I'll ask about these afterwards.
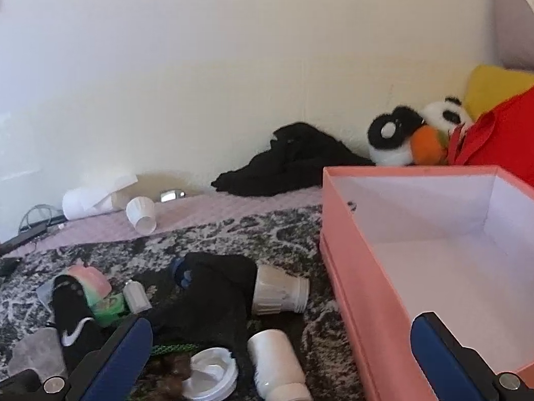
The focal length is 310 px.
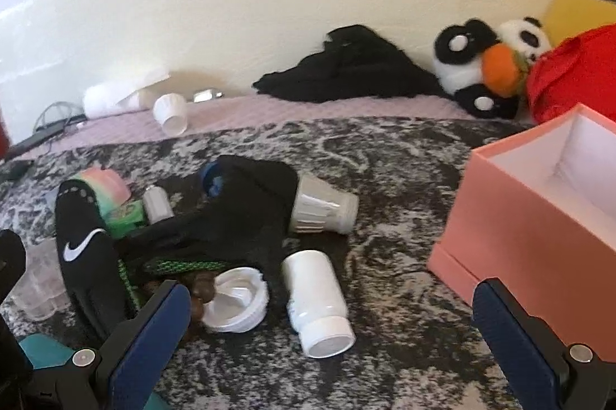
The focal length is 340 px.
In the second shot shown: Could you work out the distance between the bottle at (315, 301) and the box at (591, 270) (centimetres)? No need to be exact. 19
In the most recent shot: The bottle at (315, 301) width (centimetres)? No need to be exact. 4
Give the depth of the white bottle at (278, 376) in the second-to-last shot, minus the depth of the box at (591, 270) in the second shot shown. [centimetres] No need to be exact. 8
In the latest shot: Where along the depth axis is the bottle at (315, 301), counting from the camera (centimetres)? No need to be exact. 24
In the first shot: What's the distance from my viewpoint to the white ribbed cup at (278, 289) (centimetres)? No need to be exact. 34
